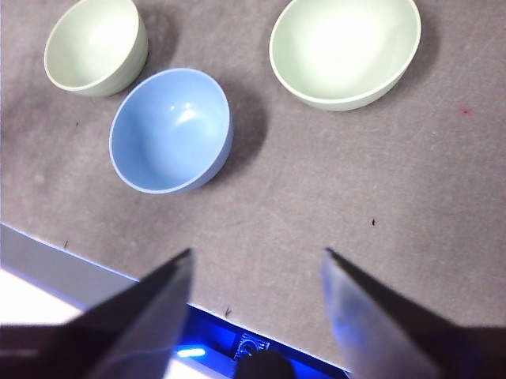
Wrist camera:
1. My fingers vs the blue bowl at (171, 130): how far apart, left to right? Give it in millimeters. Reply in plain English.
Relative to the jaws, the side-to-side position of the blue bowl is 103 millimeters left.
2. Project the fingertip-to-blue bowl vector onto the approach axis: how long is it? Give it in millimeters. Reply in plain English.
In the gripper's forward direction, the gap from the tips to the blue bowl measures 305 millimeters.
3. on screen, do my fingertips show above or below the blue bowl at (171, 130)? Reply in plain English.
In the picture, the fingertips are below the blue bowl at (171, 130).
